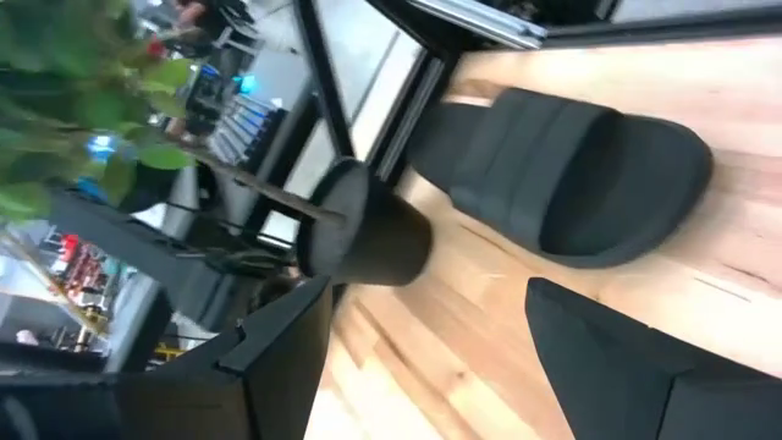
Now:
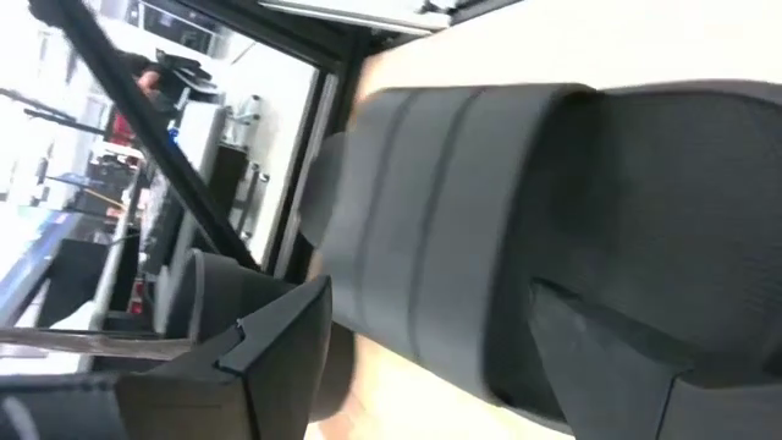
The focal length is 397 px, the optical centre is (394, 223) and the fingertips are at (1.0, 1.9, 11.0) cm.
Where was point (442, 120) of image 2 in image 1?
[544, 115]
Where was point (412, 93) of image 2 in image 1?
[529, 92]
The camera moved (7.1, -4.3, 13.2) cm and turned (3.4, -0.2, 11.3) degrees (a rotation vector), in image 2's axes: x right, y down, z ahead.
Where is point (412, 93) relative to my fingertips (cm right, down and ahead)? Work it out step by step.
Match in image 1: (529, 92)
Lens distortion: small
With the camera's turn undone = (529, 92) rotated by (-3.4, 0.2, -11.3) degrees = (502, 94)
Parallax in x = 502 − 412 = 90 px
Pixels from centre = 502 − 394 = 108 px
Depth = (focal length × move right − pixels from centre × move ahead) / parallax = (397 × 7.1 − 108 × 13.2) / 90 = (2818.7 − 1425.6) / 90 = 1393.1 / 90 = 15.5 cm
Right of the camera = (x − centre x) × depth / focal length = (412 − 394) × 15.5 / 397 = 0.7 cm
Down from the camera = (y − centre y) × depth / focal length = (93 − 223) × 15.5 / 397 = -5.1 cm
From the fingertips = (right, down, depth) − fingertips = (0.7, -5.1, 15.5) − (1.0, 1.9, 11.0) = (-0.3, -7.0, 4.5) cm
Between the fingers? no
